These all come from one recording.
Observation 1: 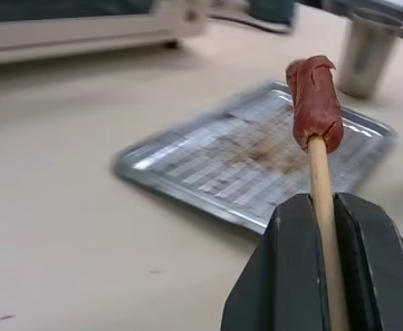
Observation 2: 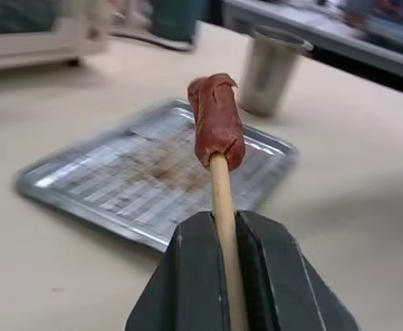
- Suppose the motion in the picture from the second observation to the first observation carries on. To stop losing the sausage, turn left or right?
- right
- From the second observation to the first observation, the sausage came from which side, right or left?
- left
